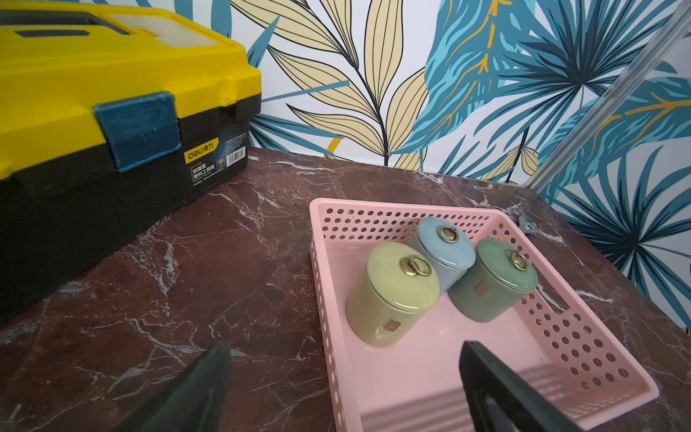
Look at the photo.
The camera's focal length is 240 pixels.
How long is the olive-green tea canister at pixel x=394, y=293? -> 11.2 cm
